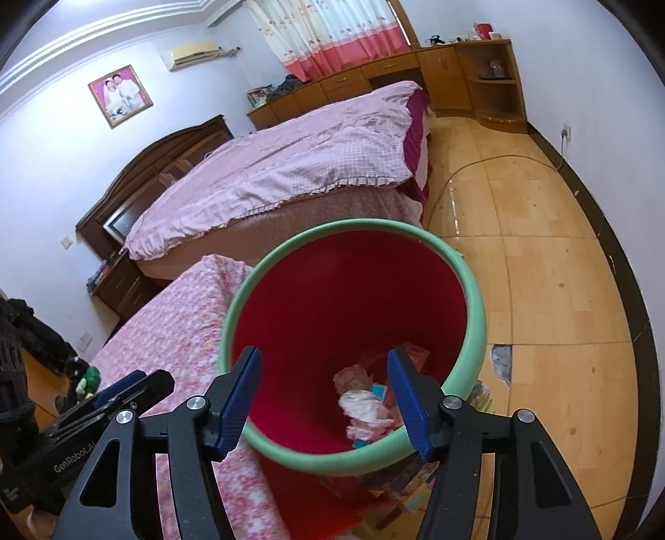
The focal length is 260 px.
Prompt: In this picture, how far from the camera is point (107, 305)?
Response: Approximately 136.8 cm

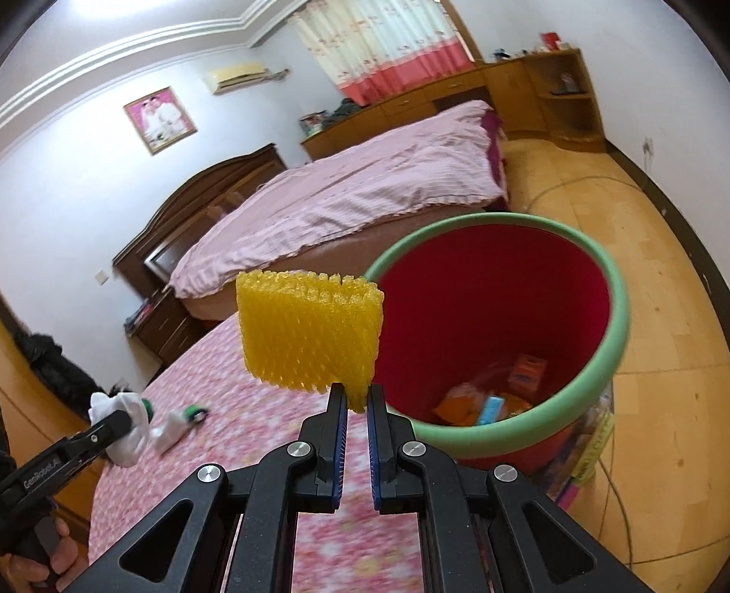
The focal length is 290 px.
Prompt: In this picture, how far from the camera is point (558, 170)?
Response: Approximately 148.2 cm

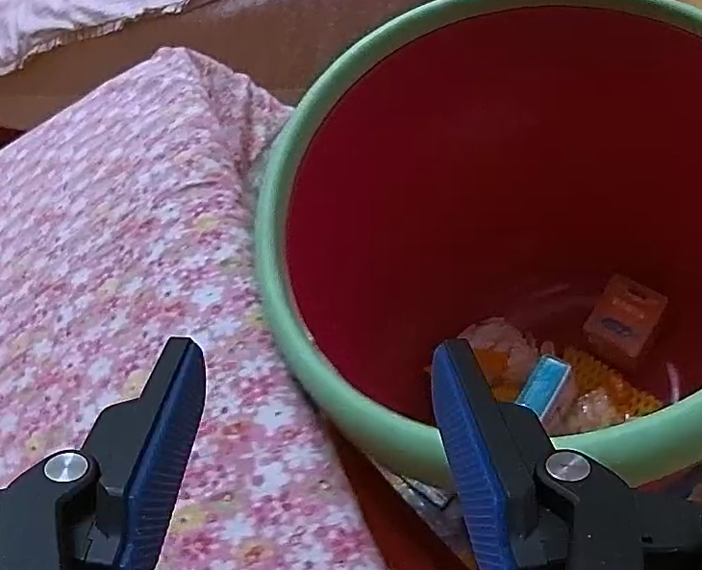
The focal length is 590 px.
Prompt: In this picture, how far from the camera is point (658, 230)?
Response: Approximately 33.8 cm

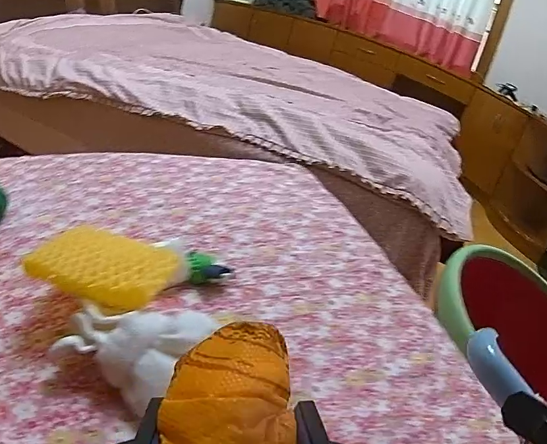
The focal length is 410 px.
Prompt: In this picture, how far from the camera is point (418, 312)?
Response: Approximately 32.0 cm

